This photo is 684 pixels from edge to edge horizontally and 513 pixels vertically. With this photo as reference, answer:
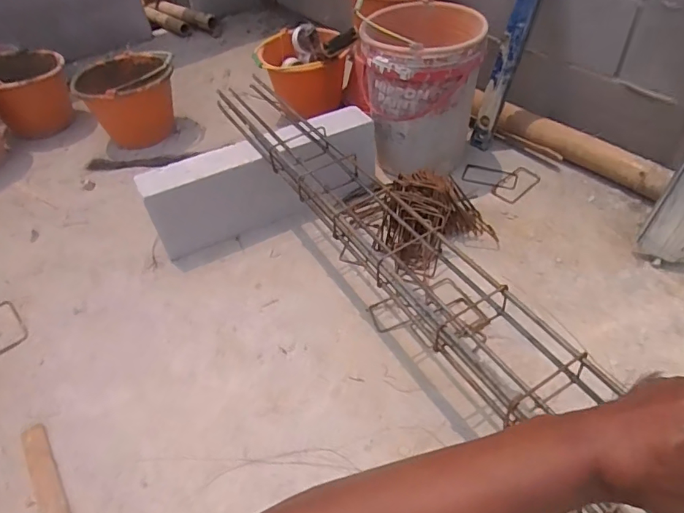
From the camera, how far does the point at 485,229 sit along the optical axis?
50.50 inches

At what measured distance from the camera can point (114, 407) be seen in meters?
0.984

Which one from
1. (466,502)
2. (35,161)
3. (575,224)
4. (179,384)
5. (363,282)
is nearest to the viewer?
(466,502)

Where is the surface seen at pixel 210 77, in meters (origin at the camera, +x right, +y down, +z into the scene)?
(-0.576, -0.783, 2.133)

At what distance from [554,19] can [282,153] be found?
880 mm

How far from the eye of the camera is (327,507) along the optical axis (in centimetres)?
24.5

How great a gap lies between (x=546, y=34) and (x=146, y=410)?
1.429 meters

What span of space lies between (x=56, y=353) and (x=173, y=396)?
0.311 metres

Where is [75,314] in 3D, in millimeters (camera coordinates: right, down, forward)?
(-623, 135, 1138)

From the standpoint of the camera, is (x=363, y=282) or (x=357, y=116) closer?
(x=363, y=282)

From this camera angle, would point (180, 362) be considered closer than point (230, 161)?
Yes

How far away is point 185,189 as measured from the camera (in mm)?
1175

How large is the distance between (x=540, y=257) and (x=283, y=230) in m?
0.686

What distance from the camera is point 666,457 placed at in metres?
0.239

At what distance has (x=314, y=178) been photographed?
1.071 meters

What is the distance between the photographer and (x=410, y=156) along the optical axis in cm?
140.8

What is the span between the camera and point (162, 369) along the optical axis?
1019 mm

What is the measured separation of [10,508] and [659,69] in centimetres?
174.8

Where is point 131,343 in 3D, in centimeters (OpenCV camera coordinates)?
(-46.3, 19.2, 107.0)

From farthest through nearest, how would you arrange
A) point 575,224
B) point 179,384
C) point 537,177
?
point 537,177
point 575,224
point 179,384

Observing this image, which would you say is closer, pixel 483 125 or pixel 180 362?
pixel 180 362

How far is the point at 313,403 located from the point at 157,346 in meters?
0.370

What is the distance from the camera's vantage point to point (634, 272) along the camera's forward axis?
1.168 m
